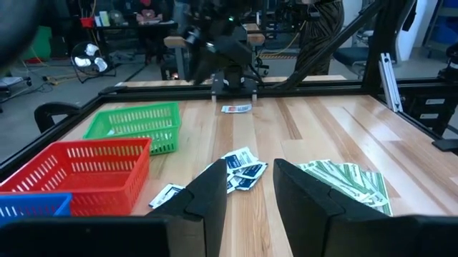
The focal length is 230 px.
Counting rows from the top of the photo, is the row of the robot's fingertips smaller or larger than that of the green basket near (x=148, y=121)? larger
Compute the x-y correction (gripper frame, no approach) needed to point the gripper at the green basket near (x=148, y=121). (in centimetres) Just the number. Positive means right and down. -18.0, 8.8
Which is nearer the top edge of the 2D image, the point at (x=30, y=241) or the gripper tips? the gripper tips
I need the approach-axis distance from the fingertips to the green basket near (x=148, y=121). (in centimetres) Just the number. 35.6
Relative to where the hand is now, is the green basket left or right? left
